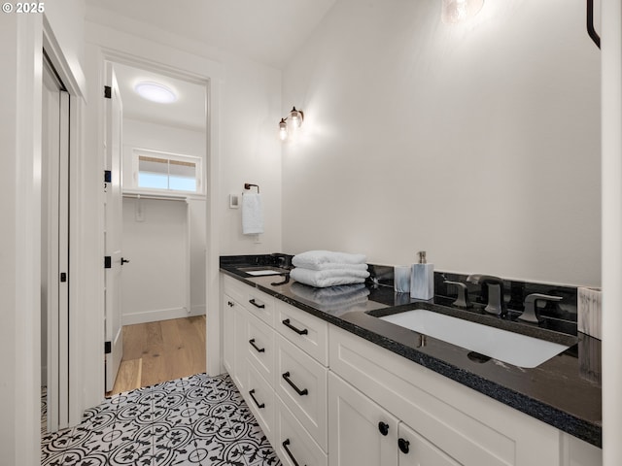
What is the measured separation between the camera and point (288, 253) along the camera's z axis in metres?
2.41

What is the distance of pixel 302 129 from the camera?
2.23 meters

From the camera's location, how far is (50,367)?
165 cm

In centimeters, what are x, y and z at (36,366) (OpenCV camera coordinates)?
(-92, 45, 96)

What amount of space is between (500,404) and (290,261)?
1895mm

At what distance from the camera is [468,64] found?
113 centimetres

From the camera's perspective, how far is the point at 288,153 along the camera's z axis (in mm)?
2426

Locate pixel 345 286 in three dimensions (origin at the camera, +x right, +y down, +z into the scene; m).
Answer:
(0.17, 0.26, 1.41)

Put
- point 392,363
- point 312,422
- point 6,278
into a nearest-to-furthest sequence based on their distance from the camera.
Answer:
1. point 392,363
2. point 6,278
3. point 312,422

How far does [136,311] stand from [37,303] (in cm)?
284

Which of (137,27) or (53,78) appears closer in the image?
(53,78)

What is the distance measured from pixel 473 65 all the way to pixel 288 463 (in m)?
1.75

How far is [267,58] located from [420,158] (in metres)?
1.78

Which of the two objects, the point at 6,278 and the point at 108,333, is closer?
the point at 6,278

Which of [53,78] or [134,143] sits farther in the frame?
[134,143]

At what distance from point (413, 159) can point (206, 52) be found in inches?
73.8

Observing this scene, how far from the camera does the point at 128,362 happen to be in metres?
2.45

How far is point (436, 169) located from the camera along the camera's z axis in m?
1.24

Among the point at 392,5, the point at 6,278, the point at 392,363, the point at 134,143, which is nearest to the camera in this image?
the point at 392,363

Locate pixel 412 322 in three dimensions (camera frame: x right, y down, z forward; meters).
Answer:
(0.38, 0.34, 1.08)

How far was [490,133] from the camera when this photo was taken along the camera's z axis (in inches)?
41.4

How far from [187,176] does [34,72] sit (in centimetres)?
319

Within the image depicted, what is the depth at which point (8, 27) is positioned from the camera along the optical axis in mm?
829
